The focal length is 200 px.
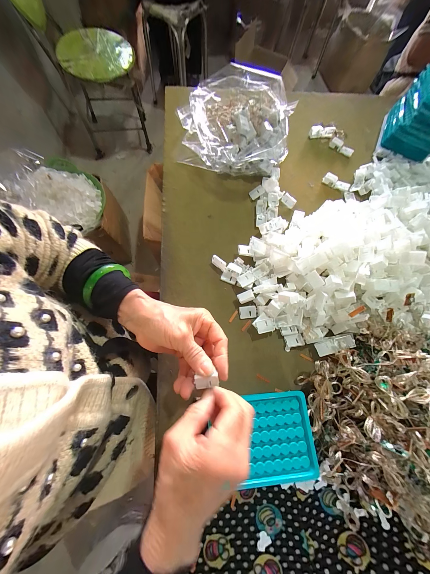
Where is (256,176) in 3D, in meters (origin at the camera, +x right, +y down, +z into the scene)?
(0.084, -0.226, 0.404)

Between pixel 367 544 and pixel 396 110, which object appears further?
pixel 396 110

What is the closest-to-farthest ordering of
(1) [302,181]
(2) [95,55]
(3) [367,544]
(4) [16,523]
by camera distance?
1. (4) [16,523]
2. (3) [367,544]
3. (1) [302,181]
4. (2) [95,55]

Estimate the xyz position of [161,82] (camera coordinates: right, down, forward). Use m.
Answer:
(-0.393, -1.496, 1.446)

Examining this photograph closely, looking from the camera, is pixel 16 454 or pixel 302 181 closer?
pixel 16 454

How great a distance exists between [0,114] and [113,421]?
1155 mm

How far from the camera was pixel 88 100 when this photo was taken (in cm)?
125.2

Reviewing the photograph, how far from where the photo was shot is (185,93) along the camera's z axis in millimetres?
483

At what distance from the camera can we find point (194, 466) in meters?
0.158

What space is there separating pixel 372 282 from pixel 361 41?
7.566 feet

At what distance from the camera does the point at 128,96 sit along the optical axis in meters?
1.229

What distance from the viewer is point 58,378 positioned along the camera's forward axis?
16.8 centimetres

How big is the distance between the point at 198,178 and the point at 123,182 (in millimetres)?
1080

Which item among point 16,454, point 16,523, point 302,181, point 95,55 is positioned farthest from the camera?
point 95,55

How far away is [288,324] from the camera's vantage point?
1.013 ft

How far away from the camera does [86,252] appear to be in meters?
0.297

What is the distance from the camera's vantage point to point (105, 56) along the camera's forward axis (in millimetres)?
927

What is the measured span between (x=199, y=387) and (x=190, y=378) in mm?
14

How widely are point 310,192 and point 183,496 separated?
50.5 centimetres

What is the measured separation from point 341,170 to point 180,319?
47.8 centimetres

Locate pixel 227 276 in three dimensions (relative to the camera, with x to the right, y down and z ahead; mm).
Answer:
(22, -18, 340)

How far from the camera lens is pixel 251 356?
30.6 cm

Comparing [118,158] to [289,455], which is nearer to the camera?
[289,455]
